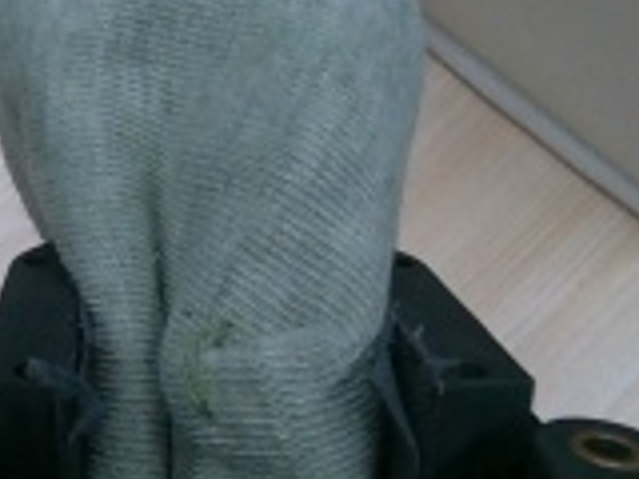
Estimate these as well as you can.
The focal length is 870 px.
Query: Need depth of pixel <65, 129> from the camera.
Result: 3.4 in, roughly.
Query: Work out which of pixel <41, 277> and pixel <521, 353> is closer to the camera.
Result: Closer: pixel <41, 277>
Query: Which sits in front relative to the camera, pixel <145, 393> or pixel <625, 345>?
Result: Pixel <145, 393>, it seems.
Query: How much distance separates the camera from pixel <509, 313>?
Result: It's about 10.2 in away.
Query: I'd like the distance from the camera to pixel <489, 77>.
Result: Pixel <489, 77> sits about 10.8 in away.
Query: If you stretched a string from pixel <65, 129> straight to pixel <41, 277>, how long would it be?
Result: That's roughly 0.7 in.
